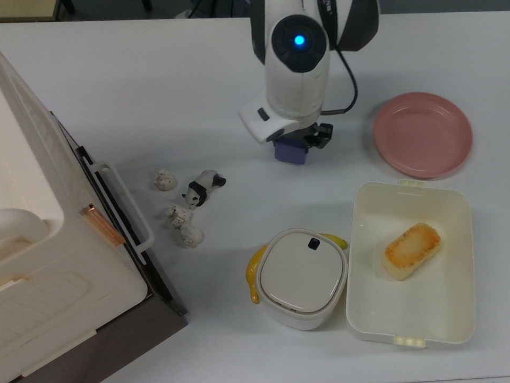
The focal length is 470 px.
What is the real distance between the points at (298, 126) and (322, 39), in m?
0.170
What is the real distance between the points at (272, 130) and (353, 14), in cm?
19.7
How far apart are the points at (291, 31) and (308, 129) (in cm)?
21.8
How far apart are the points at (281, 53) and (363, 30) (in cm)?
14.1
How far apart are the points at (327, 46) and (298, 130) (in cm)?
19.1
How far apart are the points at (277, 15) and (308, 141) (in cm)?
28.5
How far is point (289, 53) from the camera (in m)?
0.575
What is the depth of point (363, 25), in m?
0.647
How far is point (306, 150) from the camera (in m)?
0.909
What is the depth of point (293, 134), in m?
0.775
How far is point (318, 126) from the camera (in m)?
0.822
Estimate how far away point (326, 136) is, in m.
0.821
